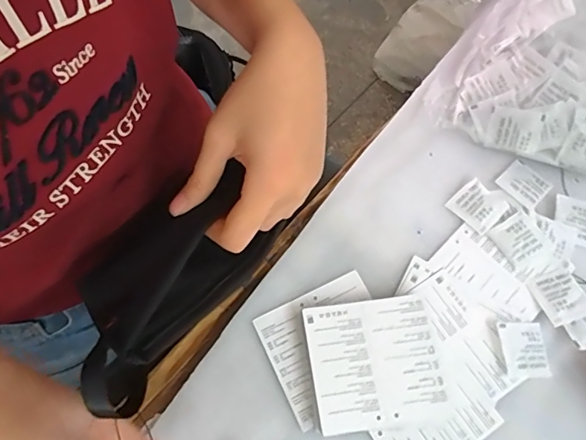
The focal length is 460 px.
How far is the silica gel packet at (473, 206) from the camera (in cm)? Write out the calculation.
Edges: (459, 189), (498, 221)
Physical size ≈ 4.6 cm
Apparent size = √((498 - 459)² + (221 - 189)²) = 50 px
Distance from the camera = focal length × physical size / apparent size = 460 × 4.6 / 50 = 42.3 cm
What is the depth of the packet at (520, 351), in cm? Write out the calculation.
Edges: (518, 322), (529, 378)
Physical size ≈ 4.6 cm
Apparent size = √((529 - 518)² + (378 - 322)²) = 57 px
Distance from the camera = focal length × physical size / apparent size = 460 × 4.6 / 57 = 37.1 cm
